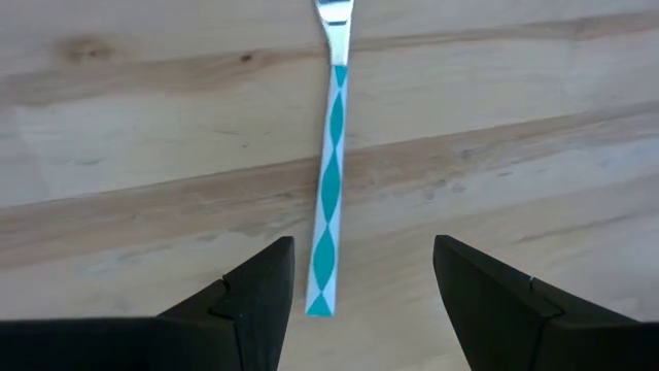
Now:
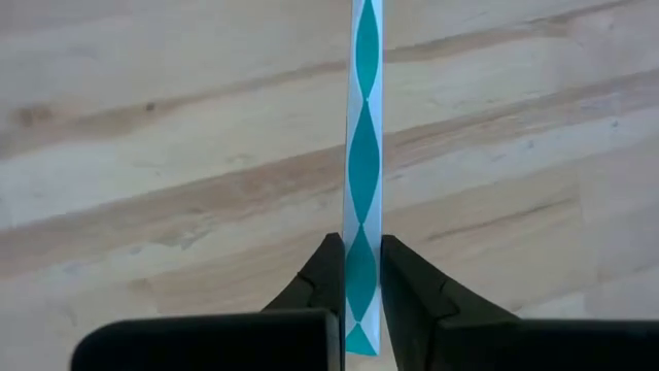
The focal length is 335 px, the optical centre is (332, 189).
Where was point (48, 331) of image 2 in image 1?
hidden
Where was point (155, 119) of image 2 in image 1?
[250, 75]
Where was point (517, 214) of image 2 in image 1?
[605, 220]
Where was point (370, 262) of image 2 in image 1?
moved
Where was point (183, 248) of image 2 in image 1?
[266, 239]
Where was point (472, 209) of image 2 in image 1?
[567, 212]
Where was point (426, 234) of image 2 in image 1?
[520, 235]
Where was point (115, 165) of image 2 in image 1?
[192, 131]
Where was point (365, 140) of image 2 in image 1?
moved
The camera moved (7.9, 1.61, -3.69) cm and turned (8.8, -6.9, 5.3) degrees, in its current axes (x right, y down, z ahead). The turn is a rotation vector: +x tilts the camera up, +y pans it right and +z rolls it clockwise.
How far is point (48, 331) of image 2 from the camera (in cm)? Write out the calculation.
Match in image 1: hidden, so can't triangulate
Depth by eye ≈ 19.3 cm
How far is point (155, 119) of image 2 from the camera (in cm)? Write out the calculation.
Match in image 1: (250, 75)
Lens distortion: small
Without the rotation = (250, 75) rotated by (-8.8, 6.9, -5.3) degrees = (287, 138)
Shift in x = 287 - 155 = 132 px
Pixels from centre = 287 - 332 = -45 px
Depth = (focal length * move right - pixels from centre * move ahead) / shift = (335 * 7.9 - (-45) * (-3.69)) / 132 = (2646.5 - 166.05) / 132 = 2480.45 / 132 = 18.8 cm
